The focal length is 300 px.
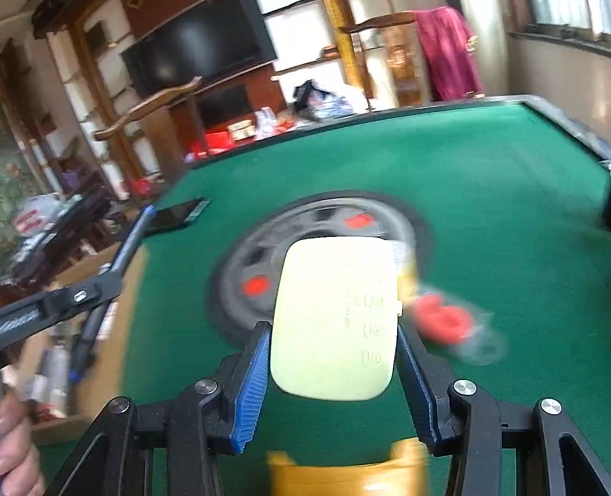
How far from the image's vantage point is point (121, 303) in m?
0.30

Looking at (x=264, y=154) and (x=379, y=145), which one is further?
(x=264, y=154)

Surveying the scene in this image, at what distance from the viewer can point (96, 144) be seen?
93.48 inches

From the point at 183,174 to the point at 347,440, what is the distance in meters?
0.71

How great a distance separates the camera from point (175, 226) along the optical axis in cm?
46.1

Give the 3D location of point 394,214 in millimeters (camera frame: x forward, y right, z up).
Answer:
(300, 90, 34)

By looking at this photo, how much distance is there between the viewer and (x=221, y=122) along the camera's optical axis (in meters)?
2.23

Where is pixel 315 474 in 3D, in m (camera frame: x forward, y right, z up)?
(0.119, 0.002, -0.110)

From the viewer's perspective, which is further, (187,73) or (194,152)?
(194,152)

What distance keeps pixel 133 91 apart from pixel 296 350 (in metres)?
2.90

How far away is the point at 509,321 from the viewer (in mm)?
167

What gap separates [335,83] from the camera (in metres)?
1.67

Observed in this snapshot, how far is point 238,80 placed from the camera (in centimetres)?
198.8

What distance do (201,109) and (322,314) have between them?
2512 mm

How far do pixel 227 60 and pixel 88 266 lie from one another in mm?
1960

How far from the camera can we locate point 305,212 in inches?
14.17

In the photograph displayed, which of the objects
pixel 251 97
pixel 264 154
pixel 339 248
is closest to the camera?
pixel 339 248

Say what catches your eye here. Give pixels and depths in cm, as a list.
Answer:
- marker [132,242]: 21.2 cm
- pale yellow flat case [334,319]: 10.3 cm
